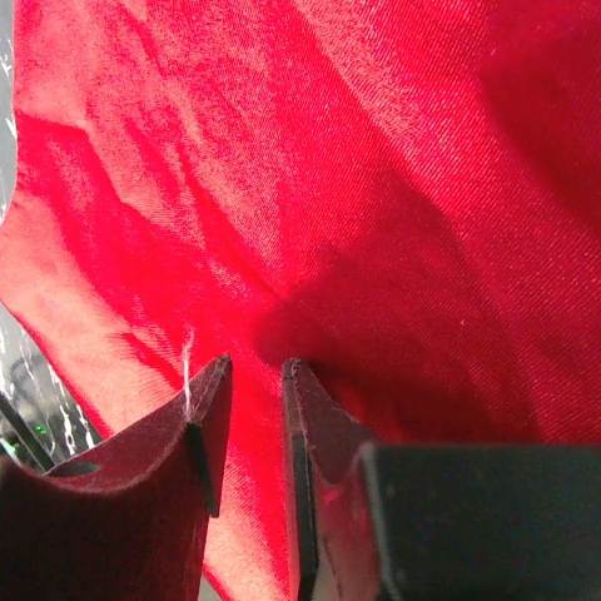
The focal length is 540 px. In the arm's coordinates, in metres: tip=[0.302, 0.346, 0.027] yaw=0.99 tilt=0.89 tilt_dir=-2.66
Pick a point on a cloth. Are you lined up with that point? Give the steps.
Cloth: at (455, 197)
Where the gripper would land if it went straight down: (277, 357)
Offset right in the image ≈ 0.047 m
Offset up in the image ≈ 0.056 m
Image right, in the arm's axes = (cos(yaw), sin(yaw)) = (cos(0.99), sin(0.99)) = (0.549, 0.836)
Image up, in the arm's axes = (-sin(yaw), cos(yaw)) = (-0.836, 0.549)
Move = offset right × image right + offset up × image up = 0.047 × (0.549, 0.836) + 0.056 × (-0.836, 0.549) = (-0.021, 0.070) m
New position = tip + move = (0.302, 0.346) + (-0.021, 0.070) = (0.281, 0.416) m
Length of the move = √((-0.021)² + 0.070²) = 0.073 m
Lined up (within 0.02 m)? 0.073 ≥ 0.02, so no
